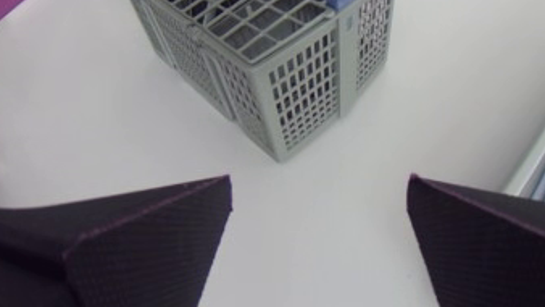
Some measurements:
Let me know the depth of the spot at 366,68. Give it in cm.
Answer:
Estimated at 29 centimeters.
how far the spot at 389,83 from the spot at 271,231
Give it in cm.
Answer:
About 17 centimeters apart.
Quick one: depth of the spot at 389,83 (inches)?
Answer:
Its depth is about 12 inches.
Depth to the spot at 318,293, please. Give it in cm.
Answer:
Estimated at 24 centimeters.
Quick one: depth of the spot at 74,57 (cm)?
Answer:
Around 41 centimeters.
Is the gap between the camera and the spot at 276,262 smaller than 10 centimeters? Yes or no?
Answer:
no
